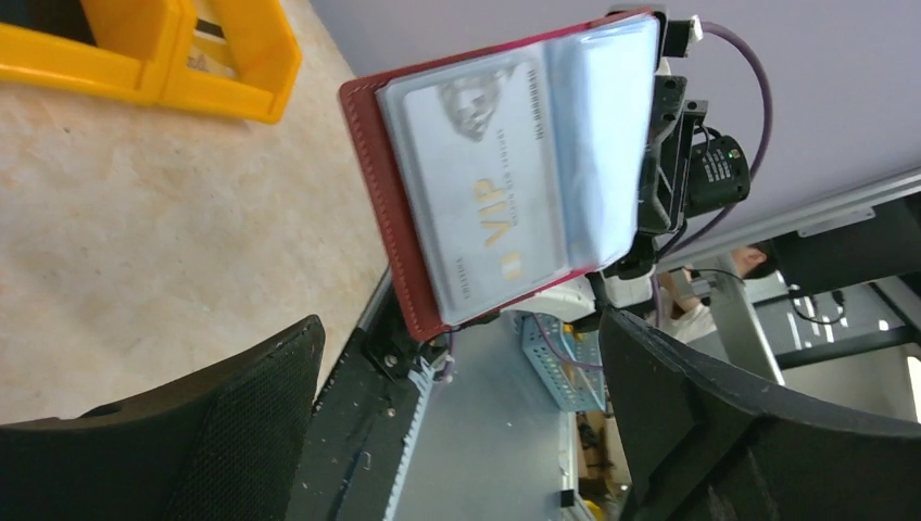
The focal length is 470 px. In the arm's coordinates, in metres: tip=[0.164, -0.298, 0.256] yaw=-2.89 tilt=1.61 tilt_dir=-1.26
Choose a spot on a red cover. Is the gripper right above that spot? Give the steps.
Red cover: at (356, 92)
Going straight down, the gripper lands at: (72, 472)
Gap right in the image ~ -0.062 m, ignoring height (the point only appears right of the landing spot because of the viewpoint)
Gap up in the image ~ 0.054 m
Image right, in the arm's axes = (cos(yaw), sin(yaw)) = (cos(-2.89), sin(-2.89)) = (-0.969, -0.249)
Image up, in the arm's axes = (-sin(yaw), cos(yaw)) = (0.249, -0.969)
Move = gap right * image right + gap up * image up = -0.062 * (-0.969, -0.249) + 0.054 * (0.249, -0.969) = (0.074, -0.037) m
Goal = tip + move = (0.164, -0.298) + (0.074, -0.037) = (0.238, -0.335) m
Distance to move = sqrt(0.074**2 + (-0.037)**2) = 0.083 m
Lined up (within 0.02 m)? 0.083 >= 0.02, so no
